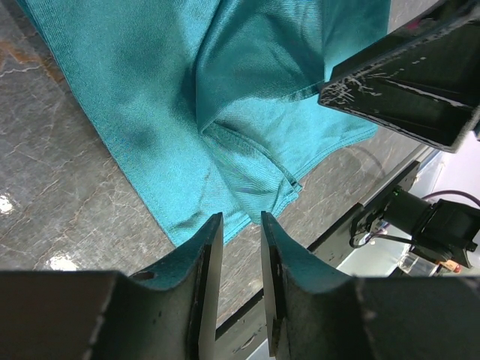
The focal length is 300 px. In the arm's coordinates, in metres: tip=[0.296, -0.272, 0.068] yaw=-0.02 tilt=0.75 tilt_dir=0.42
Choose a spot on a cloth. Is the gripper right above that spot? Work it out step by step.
Cloth: pixel (196, 90)
Going straight down, the gripper lands at: (180, 170)
Offset right in the image: about 0.012 m
Offset up in the image: about 0.051 m
Image right, in the arm's axes = (cos(yaw), sin(yaw)) = (cos(-0.02), sin(-0.02)) = (1.000, -0.020)
Image up, in the arm's axes = (-sin(yaw), cos(yaw)) = (0.020, 1.000)
Move = offset right * image right + offset up * image up = 0.012 * (1.000, -0.020) + 0.051 * (0.020, 1.000) = (0.013, 0.051) m
Goal = tip + move = (0.296, -0.272) + (0.013, 0.051) = (0.309, -0.221) m
Distance to move = sqrt(0.013^2 + 0.051^2) = 0.053 m
Lined up (within 0.02 m)? 0.053 >= 0.02, so no
